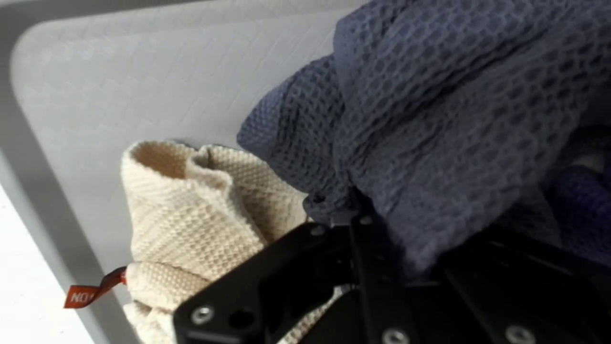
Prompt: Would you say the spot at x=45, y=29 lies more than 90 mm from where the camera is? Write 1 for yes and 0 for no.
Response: 1

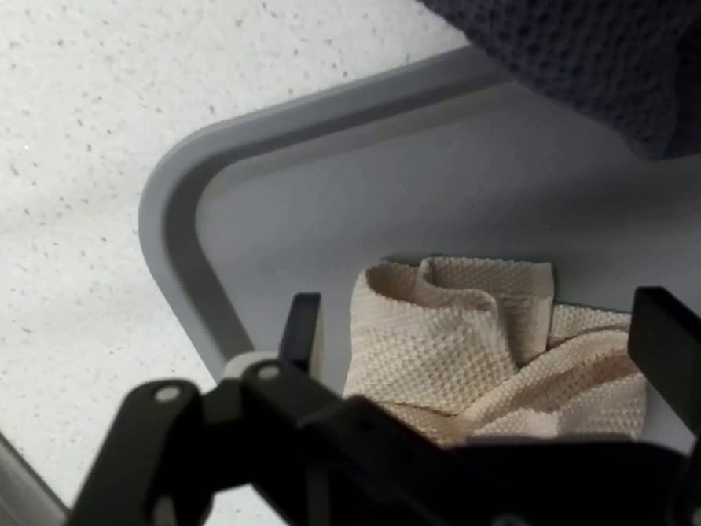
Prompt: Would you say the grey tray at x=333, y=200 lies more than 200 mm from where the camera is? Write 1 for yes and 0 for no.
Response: 1

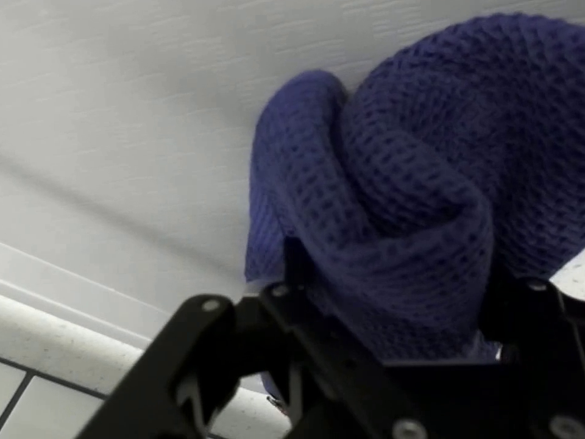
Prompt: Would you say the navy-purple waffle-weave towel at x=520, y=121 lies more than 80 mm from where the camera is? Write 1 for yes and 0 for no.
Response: 1

